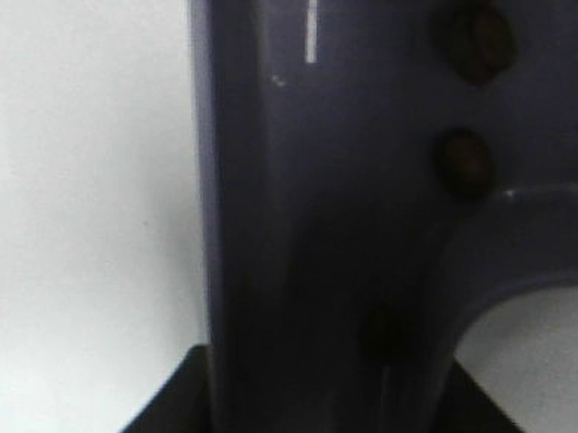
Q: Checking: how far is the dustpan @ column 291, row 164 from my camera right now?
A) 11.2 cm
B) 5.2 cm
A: A
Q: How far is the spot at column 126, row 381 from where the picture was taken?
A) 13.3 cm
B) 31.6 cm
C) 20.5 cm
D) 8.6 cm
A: A
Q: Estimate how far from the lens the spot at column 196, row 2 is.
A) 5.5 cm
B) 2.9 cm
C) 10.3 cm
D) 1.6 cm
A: C
